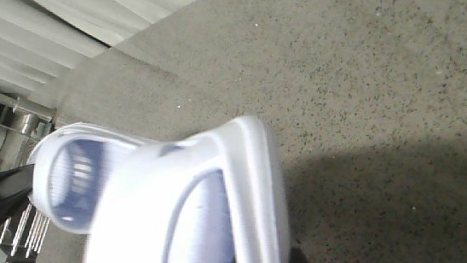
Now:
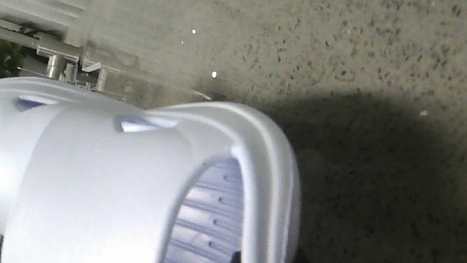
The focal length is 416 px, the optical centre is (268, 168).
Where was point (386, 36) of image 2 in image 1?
[319, 106]
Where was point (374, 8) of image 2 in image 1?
[313, 93]
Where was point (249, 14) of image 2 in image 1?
[236, 91]
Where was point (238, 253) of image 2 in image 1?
moved
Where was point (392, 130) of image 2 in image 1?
[322, 149]
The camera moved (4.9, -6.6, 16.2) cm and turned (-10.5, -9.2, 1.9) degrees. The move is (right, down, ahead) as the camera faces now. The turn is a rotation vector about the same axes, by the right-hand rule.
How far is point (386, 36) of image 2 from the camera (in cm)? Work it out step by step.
Same point in image 1: (319, 106)
Lens distortion: small
With the camera's turn undone = (319, 106) rotated by (10.5, 9.2, -1.9) degrees = (389, 18)
Disparity in y = 18 - 36 = -18 px
Pixels from centre = 18 - 168 = -150 px
Depth = (focal length · move down - pixels from centre · move ahead) / disparity = (416 · (-6.6) - (-150) · 16.2) / (-18) = (-2745.6 - (-2430)) / (-18) = -315.6 / (-18) = 17.5 cm
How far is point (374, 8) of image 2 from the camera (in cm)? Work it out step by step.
Same point in image 1: (313, 93)
Lens distortion: small
With the camera's turn undone = (313, 93) rotated by (10.5, 9.2, -1.9) degrees = (383, 4)
Disparity in x = 383 - 374 = 9 px, too small to triangulate
Estimated depth ≈ 19.7 cm
